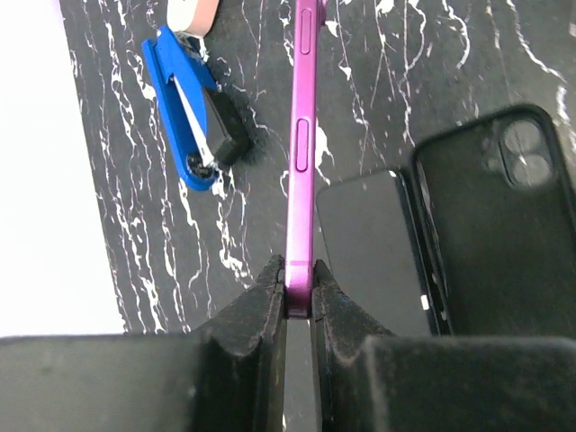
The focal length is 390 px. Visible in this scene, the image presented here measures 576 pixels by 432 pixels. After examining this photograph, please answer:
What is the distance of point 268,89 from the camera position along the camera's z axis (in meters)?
0.310

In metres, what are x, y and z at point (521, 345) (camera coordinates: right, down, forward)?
(0.021, 0.012, 0.033)

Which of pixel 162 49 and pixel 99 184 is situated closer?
pixel 162 49

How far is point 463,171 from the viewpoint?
21.3cm

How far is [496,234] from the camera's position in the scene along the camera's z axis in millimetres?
205

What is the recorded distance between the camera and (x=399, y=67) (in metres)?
0.236

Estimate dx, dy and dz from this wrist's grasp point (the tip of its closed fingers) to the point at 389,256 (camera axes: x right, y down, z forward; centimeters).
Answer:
(6.1, 0.7, 10.0)

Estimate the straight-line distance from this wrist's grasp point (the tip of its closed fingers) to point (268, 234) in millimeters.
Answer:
178

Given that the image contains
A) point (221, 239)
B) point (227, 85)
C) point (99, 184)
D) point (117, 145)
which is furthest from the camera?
point (99, 184)

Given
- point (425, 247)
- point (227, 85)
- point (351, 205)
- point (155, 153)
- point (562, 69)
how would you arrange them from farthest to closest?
1. point (155, 153)
2. point (227, 85)
3. point (351, 205)
4. point (425, 247)
5. point (562, 69)

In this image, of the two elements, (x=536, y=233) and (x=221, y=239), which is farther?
(x=221, y=239)

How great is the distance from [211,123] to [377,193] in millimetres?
152

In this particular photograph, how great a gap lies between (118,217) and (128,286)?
3.52 inches

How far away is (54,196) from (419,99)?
497 mm

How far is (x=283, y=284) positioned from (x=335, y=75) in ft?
0.646

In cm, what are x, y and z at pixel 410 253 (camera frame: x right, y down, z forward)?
(7.7, 2.3, 23.9)

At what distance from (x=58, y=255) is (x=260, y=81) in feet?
1.253

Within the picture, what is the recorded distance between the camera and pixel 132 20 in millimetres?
434

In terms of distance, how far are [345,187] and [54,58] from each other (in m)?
0.529

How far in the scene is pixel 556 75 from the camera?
0.601 ft

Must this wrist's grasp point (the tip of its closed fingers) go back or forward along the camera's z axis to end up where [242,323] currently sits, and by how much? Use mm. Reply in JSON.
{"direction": "back", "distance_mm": 65}

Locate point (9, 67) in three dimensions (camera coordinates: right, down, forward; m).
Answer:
(-0.371, -0.197, 0.530)

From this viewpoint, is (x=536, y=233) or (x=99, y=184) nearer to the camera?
(x=536, y=233)

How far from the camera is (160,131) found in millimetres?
418

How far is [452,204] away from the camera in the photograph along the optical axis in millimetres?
219

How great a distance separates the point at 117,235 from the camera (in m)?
0.509

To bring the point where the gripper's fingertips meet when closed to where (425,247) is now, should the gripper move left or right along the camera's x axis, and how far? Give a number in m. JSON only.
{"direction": "right", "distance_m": 0.079}
